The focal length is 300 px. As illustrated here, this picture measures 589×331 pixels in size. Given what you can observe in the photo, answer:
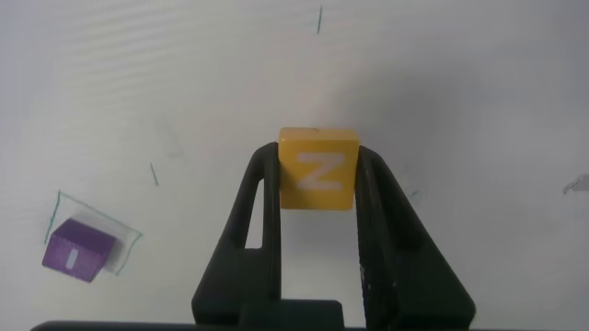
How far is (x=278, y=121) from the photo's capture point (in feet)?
0.508

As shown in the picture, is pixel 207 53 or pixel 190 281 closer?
pixel 207 53

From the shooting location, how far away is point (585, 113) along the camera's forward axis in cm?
15.2

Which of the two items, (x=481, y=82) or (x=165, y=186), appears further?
(x=165, y=186)

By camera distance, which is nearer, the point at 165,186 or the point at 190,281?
the point at 165,186

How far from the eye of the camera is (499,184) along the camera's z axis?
0.562 feet

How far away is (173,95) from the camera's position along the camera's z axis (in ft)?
0.486

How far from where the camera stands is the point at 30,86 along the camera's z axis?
0.146m

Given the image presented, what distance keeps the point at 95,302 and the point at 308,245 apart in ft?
0.539

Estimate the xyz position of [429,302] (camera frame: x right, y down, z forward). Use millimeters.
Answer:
(31, 30, 66)

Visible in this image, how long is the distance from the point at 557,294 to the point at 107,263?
316 millimetres

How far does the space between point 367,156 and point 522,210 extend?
13.4 cm

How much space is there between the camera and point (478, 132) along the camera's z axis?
0.157 meters

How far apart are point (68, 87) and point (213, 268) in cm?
13.2

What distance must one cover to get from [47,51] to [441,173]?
0.210 meters

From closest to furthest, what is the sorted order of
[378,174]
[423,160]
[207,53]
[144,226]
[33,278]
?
1. [378,174]
2. [207,53]
3. [423,160]
4. [144,226]
5. [33,278]

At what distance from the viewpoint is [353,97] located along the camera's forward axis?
0.149 m

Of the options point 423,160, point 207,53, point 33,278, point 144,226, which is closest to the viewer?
point 207,53

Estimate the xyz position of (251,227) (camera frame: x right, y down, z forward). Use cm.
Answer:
(-2.5, 3.6, 18.5)

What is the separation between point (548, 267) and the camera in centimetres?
20.1

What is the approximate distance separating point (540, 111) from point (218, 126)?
16.6cm

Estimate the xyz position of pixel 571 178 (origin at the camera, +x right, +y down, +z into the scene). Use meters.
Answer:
(0.160, 0.006, 0.170)

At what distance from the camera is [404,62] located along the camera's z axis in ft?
0.463
